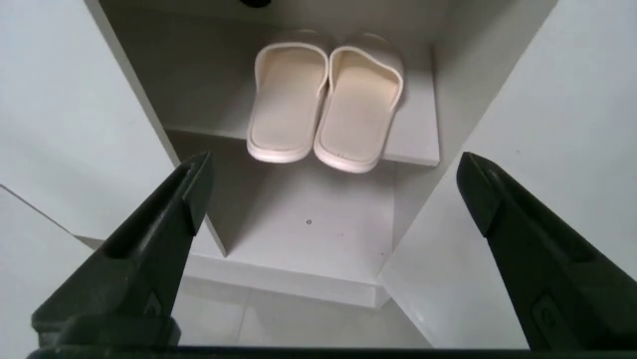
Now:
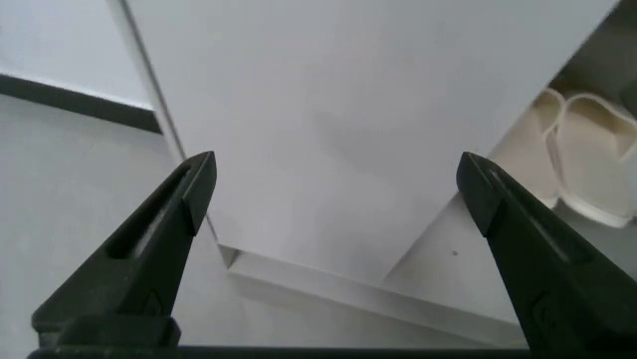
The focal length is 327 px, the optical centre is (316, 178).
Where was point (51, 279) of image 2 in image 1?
out of view
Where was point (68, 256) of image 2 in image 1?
out of view
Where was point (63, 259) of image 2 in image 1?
out of view
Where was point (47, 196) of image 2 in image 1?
out of view
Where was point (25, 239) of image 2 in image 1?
out of view
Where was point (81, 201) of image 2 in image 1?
out of view
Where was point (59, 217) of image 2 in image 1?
out of view
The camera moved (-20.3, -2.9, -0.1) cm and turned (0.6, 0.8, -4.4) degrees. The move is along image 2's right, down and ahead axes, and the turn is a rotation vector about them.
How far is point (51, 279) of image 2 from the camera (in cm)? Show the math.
Match in image 1: out of view, so can't triangulate
Depth by eye ~ 53.0 cm
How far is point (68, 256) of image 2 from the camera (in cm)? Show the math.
Match in image 1: out of view, so can't triangulate
Depth by eye ~ 55.1 cm
